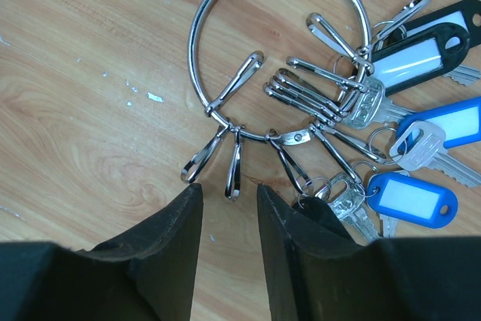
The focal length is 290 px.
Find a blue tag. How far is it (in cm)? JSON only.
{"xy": [411, 200], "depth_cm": 14.6}
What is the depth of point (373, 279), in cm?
3.8
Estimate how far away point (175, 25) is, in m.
0.139
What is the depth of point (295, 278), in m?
0.069
